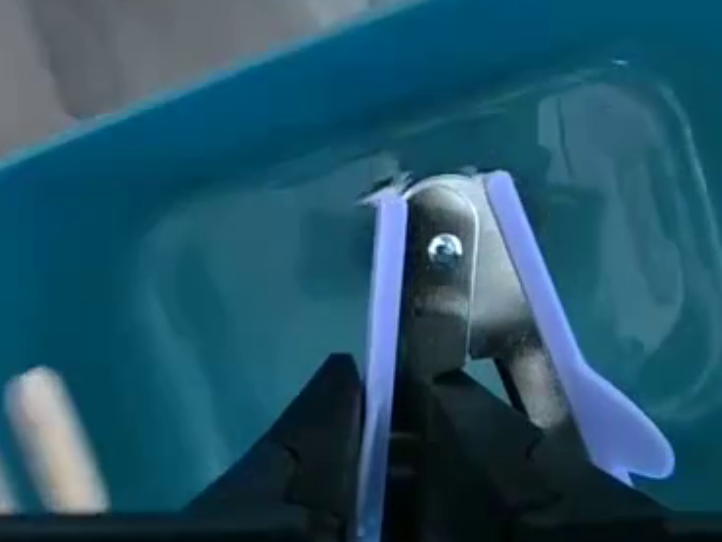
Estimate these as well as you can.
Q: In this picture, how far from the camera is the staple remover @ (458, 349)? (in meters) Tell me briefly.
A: Seen from the camera, the staple remover @ (458, 349) lies at a depth of 0.097 m.
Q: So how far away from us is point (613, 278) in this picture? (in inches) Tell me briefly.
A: The distance from the camera to point (613, 278) is 7.5 in.
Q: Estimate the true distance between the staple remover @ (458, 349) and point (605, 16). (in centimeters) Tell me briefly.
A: The staple remover @ (458, 349) and point (605, 16) are 10.3 cm apart.
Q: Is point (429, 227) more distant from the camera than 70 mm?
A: yes
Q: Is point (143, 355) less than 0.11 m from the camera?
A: no
